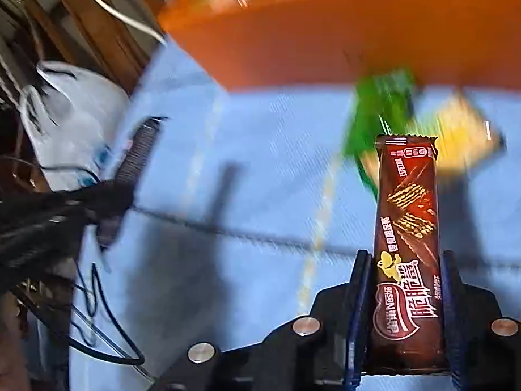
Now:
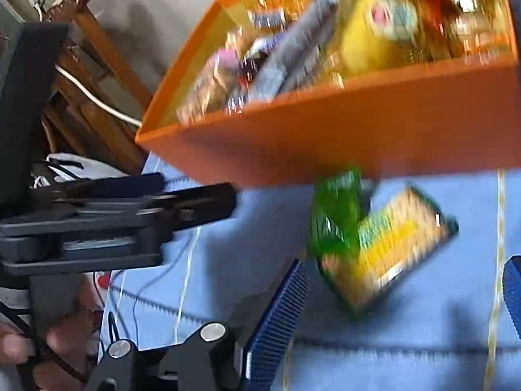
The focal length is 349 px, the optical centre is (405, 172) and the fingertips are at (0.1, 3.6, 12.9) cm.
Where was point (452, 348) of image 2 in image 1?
[494, 260]
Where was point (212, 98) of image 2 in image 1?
out of view
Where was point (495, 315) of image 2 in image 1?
out of view
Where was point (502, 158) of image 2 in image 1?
out of view
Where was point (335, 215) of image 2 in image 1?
[385, 113]
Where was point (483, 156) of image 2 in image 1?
out of view
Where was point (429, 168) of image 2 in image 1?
[481, 80]
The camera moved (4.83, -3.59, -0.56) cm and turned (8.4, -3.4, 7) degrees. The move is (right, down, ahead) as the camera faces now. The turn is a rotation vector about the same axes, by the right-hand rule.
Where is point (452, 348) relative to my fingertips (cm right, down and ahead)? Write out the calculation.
In image 1: (494, 260)
Lens distortion: large, but it mostly cancels out here
Without the rotation = (494, 260) rotated by (-8.4, 3.4, -7) degrees = (535, 305)
Disparity in x = 535 - 452 = 83 px
Pixels from centre = 535 - 405 = 130 px
Depth = (focal length * move right - pixels from centre * move ahead) / disparity = (349 * 4.83 - 130 * (-0.56)) / 83 = (1685.67 - (-72.8)) / 83 = 1758.47 / 83 = 21.2 cm
Right of the camera ~ 3.1 cm
Down from the camera ~ 11.8 cm
Offset = (right, down, depth) - fingertips = (3.1, 11.8, 21.2) - (0.1, 3.6, 12.9) = (3.0, 8.2, 8.3) cm
Between the fingers? no
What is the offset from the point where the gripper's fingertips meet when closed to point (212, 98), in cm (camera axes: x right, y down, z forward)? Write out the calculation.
In image 1: out of view, so can't triangulate
Estimated depth ~ 28.2 cm
Right of the camera ~ -17.9 cm
Down from the camera ~ -6.8 cm
Offset = (right, down, depth) - fingertips = (-17.9, -6.8, 28.2) - (0.1, 3.6, 12.9) = (-18.0, -10.4, 15.3) cm
Between the fingers? no
